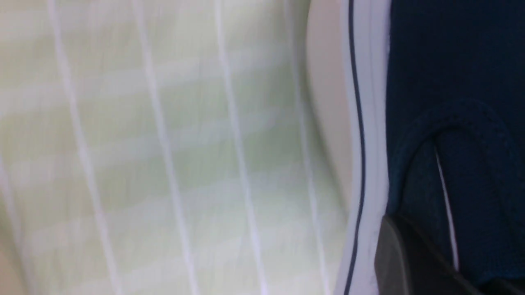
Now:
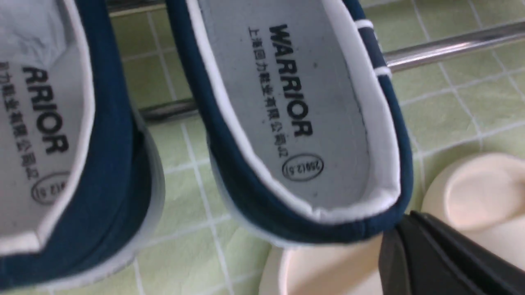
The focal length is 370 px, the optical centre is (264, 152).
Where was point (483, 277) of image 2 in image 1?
on the gripper
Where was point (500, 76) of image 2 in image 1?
out of view
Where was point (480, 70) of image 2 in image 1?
out of view
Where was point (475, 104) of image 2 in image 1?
out of view
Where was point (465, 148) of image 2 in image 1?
out of view
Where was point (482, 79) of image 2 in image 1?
out of view
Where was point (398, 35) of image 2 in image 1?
out of view
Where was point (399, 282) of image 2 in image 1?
on the gripper
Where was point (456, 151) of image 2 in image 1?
out of view
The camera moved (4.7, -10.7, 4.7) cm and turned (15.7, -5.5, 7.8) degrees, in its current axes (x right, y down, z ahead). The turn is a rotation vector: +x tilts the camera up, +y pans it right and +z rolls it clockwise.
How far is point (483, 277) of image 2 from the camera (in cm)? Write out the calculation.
Match in image 1: it moves with the camera, so can't triangulate
Depth: about 8.4 cm
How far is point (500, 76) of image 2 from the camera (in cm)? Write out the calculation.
Match in image 1: out of view, so can't triangulate
Depth: about 28.8 cm
